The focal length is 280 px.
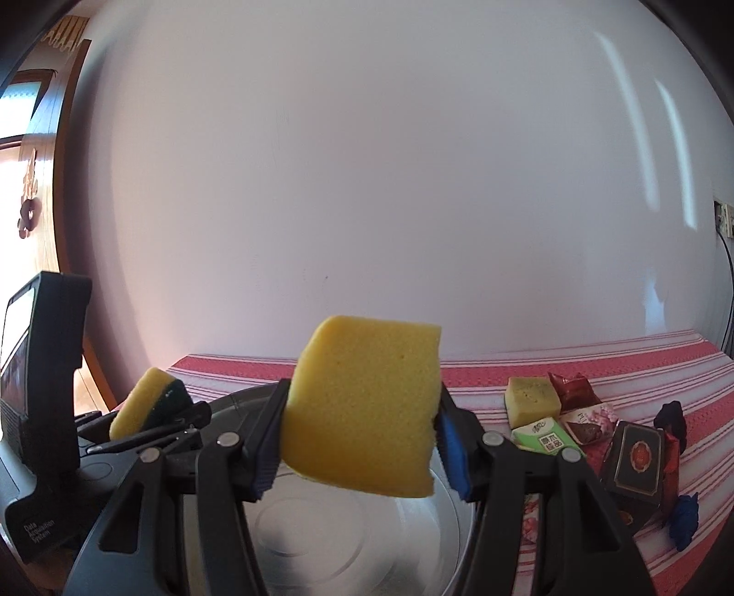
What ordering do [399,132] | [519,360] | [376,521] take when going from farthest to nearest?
1. [519,360]
2. [399,132]
3. [376,521]

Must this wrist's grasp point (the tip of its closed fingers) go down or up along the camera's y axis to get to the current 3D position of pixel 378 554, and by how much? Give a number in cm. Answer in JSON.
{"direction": "down", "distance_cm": 13.8}

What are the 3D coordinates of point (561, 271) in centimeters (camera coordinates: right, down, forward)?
(30.4, -6.3, 34.4)

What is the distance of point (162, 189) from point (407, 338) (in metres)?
0.599

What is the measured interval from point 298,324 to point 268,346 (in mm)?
83

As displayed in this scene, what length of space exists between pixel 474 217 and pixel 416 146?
0.127 meters

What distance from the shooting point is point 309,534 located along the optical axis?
0.555ft

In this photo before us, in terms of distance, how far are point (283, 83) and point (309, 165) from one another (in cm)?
16.4

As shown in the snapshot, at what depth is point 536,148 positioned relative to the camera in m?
0.293

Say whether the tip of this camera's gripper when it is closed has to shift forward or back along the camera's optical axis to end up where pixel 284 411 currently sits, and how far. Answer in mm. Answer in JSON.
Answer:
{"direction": "back", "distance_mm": 31}

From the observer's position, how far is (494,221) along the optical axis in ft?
1.138

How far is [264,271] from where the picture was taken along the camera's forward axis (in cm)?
45.0

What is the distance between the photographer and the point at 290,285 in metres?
0.449

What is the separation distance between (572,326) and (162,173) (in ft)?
2.690

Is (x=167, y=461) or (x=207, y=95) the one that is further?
(x=207, y=95)

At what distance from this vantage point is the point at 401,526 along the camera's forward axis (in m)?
0.167

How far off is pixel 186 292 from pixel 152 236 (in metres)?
0.161

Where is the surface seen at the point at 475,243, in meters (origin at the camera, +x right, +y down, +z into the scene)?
(0.162, -0.098, 0.364)

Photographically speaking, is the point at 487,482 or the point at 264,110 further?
the point at 264,110

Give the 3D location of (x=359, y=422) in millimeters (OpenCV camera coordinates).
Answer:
(0, 39, 95)

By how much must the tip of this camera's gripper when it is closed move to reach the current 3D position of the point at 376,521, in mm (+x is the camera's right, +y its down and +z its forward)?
(12, 127, 48)

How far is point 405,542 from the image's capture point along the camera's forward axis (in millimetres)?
152

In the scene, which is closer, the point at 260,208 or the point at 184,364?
the point at 260,208

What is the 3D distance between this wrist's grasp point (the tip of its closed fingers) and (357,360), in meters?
0.025

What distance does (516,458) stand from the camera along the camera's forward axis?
0.210ft

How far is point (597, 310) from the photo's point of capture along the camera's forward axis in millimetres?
346

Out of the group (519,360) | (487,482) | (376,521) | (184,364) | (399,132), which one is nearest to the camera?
(487,482)
